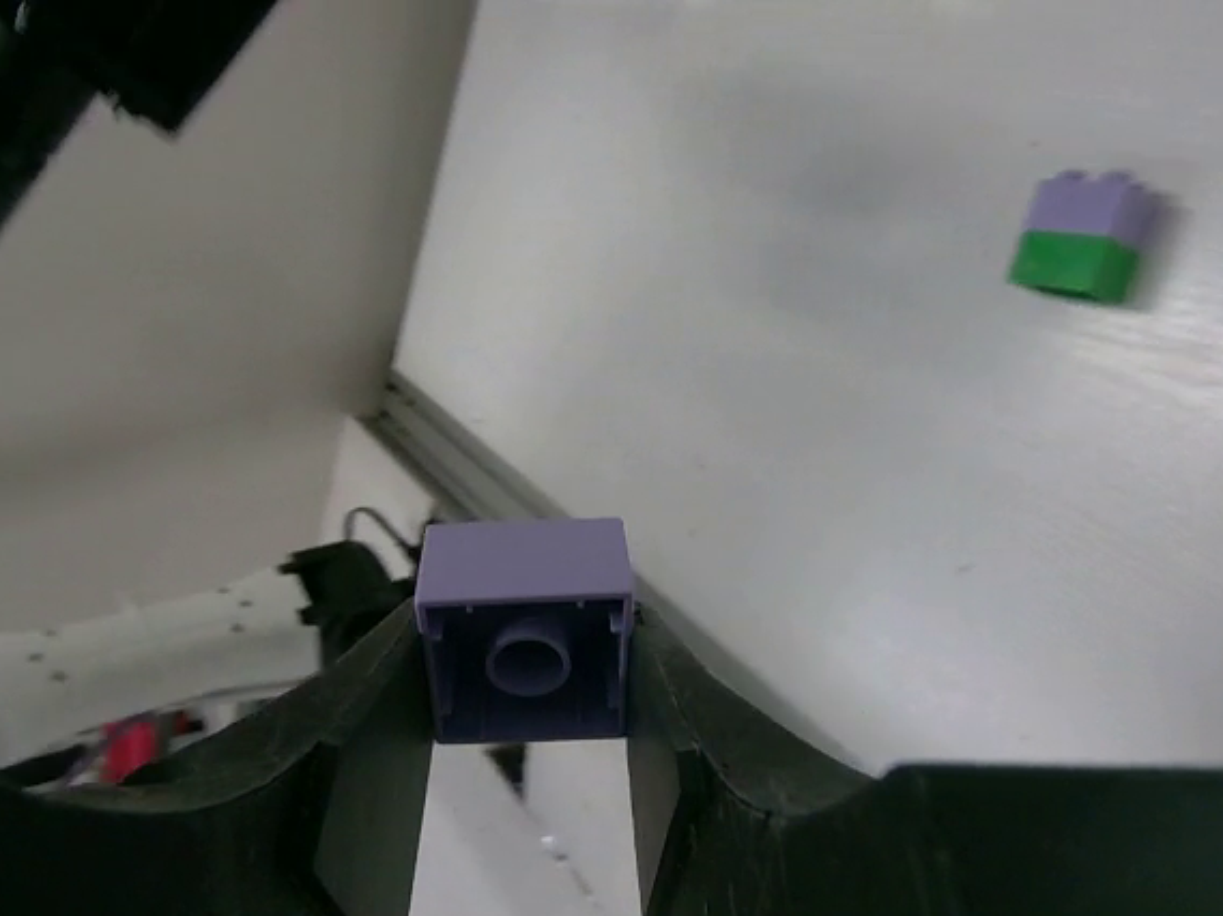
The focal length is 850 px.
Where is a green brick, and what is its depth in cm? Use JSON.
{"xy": [1054, 263], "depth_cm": 31.0}
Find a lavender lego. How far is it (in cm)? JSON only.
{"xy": [525, 603], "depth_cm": 12.5}
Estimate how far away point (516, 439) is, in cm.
63.5
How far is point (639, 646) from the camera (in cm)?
11.9
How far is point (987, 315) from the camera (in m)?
0.359
